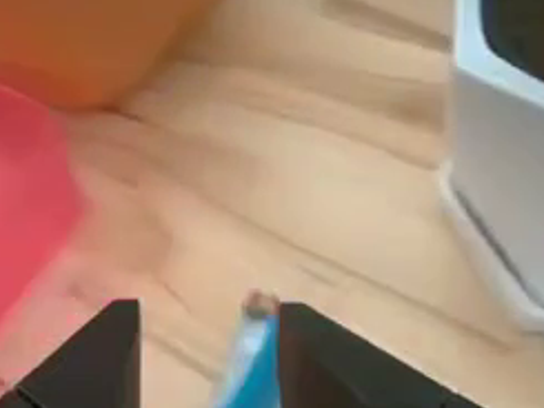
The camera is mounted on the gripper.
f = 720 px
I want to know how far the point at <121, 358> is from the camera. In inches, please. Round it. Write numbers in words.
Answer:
three inches
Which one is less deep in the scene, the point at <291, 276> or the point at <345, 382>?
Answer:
the point at <345, 382>
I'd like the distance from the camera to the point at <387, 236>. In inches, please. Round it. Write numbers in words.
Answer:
thirteen inches
